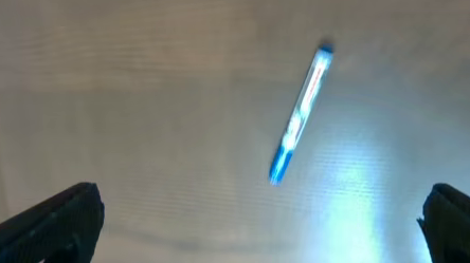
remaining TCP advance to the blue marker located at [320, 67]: 0.22 m
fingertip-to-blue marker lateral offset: Right by 0.06 m
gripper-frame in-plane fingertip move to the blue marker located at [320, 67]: Right by 0.06 m; down by 0.06 m
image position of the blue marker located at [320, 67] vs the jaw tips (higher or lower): Higher
